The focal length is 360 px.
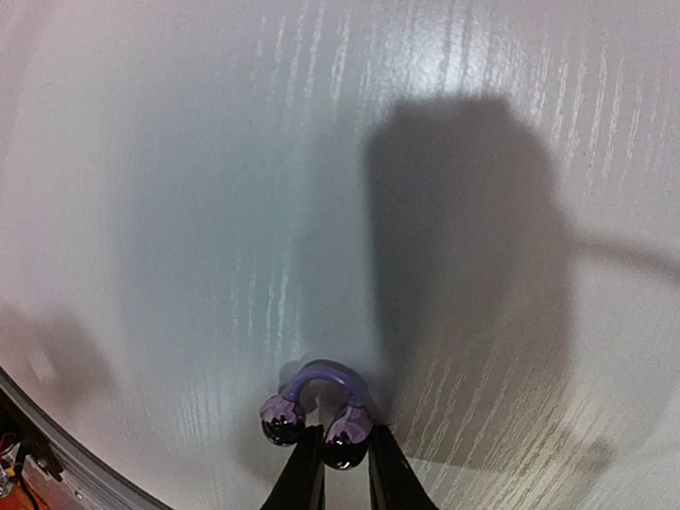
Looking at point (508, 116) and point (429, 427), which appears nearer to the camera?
point (508, 116)

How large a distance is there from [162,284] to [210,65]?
2.59 inches

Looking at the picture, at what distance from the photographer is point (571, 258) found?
6.6 cm

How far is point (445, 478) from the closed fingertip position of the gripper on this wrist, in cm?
3.5

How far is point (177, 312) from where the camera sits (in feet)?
0.341

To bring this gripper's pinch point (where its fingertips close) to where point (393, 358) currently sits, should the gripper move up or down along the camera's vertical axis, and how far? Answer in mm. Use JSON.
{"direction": "up", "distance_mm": 27}

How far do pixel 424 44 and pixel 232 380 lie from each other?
10.5 cm

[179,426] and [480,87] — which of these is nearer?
[480,87]

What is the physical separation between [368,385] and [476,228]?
0.048m

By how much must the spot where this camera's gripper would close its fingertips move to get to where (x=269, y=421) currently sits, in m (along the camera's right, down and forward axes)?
(-0.021, -0.008, -0.004)

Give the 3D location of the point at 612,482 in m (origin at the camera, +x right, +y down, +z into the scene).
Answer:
(0.087, 0.073, 0.077)

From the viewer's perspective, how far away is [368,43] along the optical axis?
0.066m

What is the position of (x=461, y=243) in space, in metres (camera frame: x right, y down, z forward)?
(0.025, -0.002, 0.072)

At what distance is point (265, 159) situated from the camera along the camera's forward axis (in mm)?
80

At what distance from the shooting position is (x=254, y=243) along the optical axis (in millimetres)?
88

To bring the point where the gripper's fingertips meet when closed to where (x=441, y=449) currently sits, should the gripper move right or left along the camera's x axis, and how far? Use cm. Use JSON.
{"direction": "right", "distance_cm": 2.7}

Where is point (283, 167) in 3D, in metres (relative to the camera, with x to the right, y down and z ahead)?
(-0.013, -0.019, 0.079)

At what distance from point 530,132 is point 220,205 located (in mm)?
73

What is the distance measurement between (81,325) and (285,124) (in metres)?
0.131

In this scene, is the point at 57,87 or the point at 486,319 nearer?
the point at 486,319

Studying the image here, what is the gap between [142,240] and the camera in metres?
0.100

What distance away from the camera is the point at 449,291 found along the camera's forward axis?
7.6cm

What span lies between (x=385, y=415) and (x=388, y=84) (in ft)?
0.268

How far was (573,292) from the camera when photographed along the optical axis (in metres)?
0.068

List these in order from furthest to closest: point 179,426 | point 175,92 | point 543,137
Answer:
point 179,426
point 175,92
point 543,137

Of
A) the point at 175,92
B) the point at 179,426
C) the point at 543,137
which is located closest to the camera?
the point at 543,137

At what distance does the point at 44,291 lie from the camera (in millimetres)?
136
